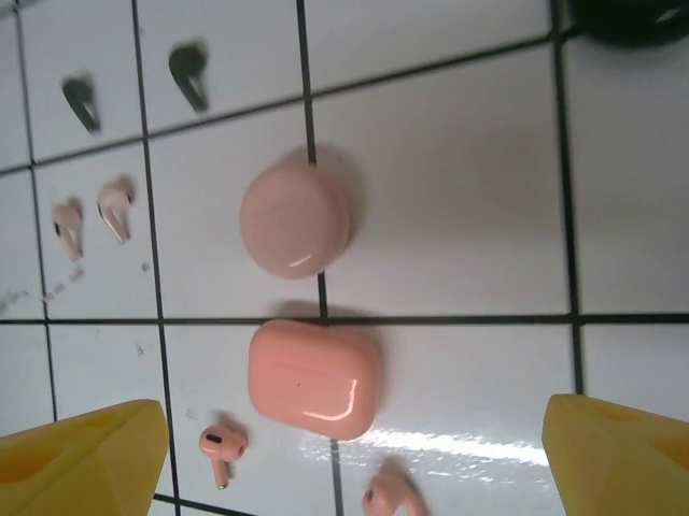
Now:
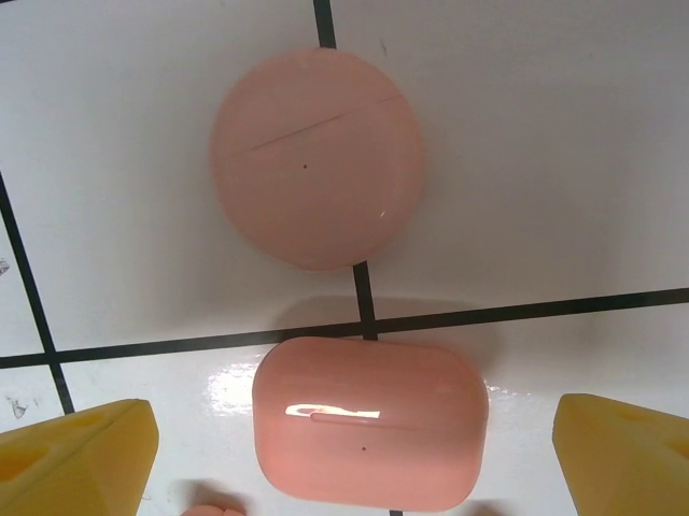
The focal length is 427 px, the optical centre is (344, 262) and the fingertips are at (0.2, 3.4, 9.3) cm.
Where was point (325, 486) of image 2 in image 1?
[278, 409]
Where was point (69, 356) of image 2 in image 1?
[168, 322]
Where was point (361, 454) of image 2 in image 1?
[297, 388]
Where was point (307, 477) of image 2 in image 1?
[269, 403]
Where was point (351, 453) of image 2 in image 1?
[292, 387]
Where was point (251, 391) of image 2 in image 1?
[249, 349]
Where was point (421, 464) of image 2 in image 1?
[330, 397]
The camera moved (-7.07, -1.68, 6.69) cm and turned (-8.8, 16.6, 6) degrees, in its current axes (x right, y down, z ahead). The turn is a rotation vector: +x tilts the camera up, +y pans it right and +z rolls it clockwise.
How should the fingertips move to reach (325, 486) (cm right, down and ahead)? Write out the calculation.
Match in image 1: (278, 409)
Lens distortion: small
With the camera's turn undone = (278, 409) rotated by (8.8, -16.6, -6) degrees = (161, 361)
Shift in x = 161 - 325 = -164 px
Pixels from centre = 161 - 344 = -183 px
Depth = (focal length * move right - pixels from centre * move ahead) / shift = (427 * (-7.07) - (-183) * 6.69) / (-164) = (-3018.89 - (-1224.27)) / (-164) = -1794.62 / (-164) = 10.9 cm
Right of the camera = (x - centre x) * depth / focal length = (325 - 344) * 10.9 / 427 = -0.5 cm
Down from the camera = (y - centre y) * depth / focal length = (486 - 262) * 10.9 / 427 = 5.7 cm
From the fingertips = (right, down, depth) - fingertips = (-0.5, 5.7, 10.9) - (0.2, 3.4, 9.3) = (-0.7, 2.3, 1.6) cm
Between the fingers? no
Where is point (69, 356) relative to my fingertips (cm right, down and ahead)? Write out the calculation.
Match in image 1: (168, 322)
Lens distortion: small
With the camera's turn undone = (168, 322) rotated by (8.8, -16.6, -6) degrees = (8, 289)
Shift in y = 289 - 356 = -67 px
Pixels from centre = 289 - 262 = 27 px
Depth = (focal length * move down - pixels from centre * move ahead) / shift = (427 * (-1.68) - 27 * 6.69) / (-67) = (-717.36 - 180.63) / (-67) = -897.99 / (-67) = 13.4 cm
Right of the camera = (x - centre x) * depth / focal length = (69 - 344) * 13.4 / 427 = -8.6 cm
Down from the camera = (y - centre y) * depth / focal length = (356 - 262) * 13.4 / 427 = 2.9 cm
From the fingertips = (right, down, depth) - fingertips = (-8.6, 2.9, 13.4) - (0.2, 3.4, 9.3) = (-8.8, -0.5, 4.1) cm
Between the fingers? no
